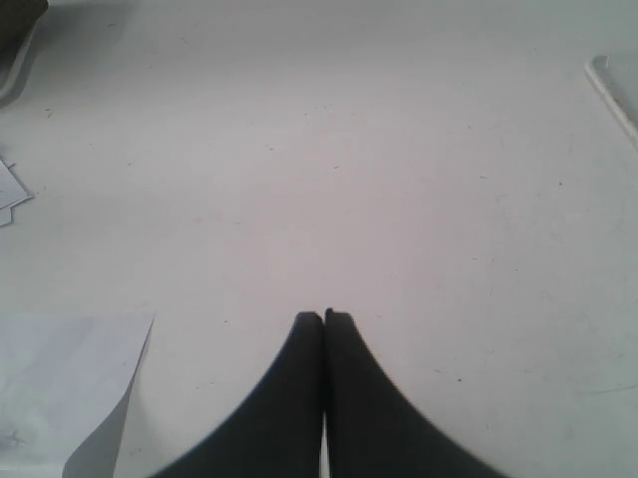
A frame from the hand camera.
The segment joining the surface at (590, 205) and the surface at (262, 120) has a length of 26.0 cm.
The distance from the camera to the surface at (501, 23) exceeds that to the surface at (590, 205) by 20.6 cm.
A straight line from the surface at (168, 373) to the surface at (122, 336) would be 3.9 cm long.
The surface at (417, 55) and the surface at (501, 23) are 11.7 cm apart.
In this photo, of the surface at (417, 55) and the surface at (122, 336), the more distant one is the surface at (417, 55).
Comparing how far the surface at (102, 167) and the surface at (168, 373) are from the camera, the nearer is the surface at (168, 373).
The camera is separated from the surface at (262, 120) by 42.5 cm.
